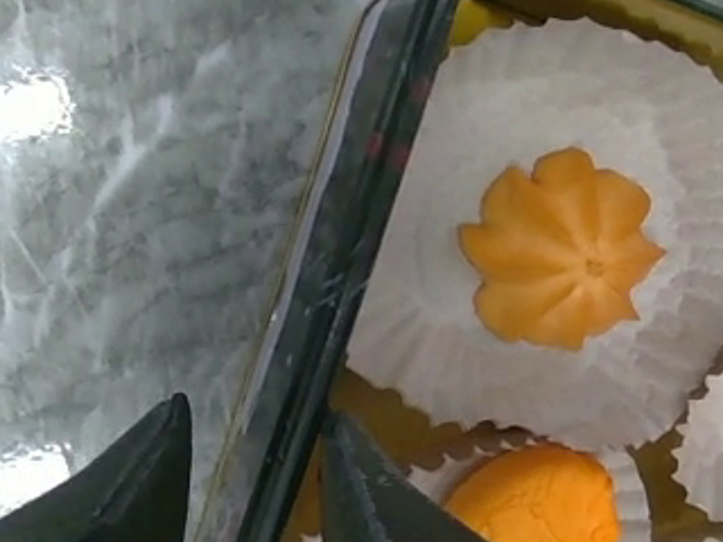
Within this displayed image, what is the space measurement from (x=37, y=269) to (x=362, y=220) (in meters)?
0.077

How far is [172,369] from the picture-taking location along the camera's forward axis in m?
0.188

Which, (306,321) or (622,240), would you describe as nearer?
(306,321)

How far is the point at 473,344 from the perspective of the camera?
18.9 cm

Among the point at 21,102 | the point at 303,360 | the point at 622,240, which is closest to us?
the point at 303,360

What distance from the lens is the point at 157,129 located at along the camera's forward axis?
17.8 centimetres

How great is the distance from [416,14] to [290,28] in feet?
0.157

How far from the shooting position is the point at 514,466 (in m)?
0.189

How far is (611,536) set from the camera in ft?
0.639

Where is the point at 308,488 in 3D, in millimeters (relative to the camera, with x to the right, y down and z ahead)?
(-10, 43, 170)

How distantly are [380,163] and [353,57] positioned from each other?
53 millimetres

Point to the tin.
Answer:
(337, 224)

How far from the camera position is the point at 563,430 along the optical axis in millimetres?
197

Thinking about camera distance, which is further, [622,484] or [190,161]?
[622,484]

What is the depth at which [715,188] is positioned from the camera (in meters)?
0.193

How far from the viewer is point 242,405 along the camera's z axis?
0.629ft

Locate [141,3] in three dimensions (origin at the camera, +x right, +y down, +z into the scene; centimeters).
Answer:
(-4.3, -5.2, 17.2)

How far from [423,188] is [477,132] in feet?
0.050
